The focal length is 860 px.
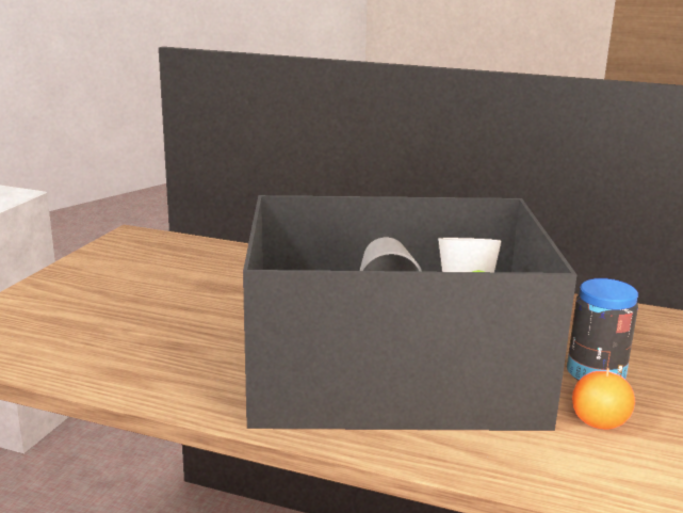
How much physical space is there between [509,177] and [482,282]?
715 mm

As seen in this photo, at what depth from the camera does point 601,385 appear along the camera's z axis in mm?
1097

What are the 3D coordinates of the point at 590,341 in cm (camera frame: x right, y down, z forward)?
(34.8, 11.9, 120.4)

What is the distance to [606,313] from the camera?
3.876 feet

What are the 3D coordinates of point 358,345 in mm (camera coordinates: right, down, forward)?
(21, 110, 1064)

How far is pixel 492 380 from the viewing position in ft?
3.566

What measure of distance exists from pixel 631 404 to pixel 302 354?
424mm

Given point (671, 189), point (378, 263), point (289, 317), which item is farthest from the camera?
point (671, 189)

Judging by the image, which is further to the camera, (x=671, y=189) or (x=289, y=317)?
(x=671, y=189)

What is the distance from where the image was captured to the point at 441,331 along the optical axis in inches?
41.72

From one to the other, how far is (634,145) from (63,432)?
1.775 m

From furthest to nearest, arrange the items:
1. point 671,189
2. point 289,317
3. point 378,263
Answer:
point 671,189 > point 378,263 > point 289,317

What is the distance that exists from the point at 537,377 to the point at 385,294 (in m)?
0.226

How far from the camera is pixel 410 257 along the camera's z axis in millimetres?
1076

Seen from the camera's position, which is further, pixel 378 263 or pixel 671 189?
pixel 671 189

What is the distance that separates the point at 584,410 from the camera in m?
1.103

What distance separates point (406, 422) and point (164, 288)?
23.22 inches

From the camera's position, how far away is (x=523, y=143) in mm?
1676

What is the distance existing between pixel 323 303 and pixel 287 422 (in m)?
0.175

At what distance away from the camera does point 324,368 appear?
107.4cm

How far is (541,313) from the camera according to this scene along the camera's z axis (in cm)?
105.4

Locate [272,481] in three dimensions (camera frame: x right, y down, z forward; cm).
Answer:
(-17.7, 57.6, 218.6)
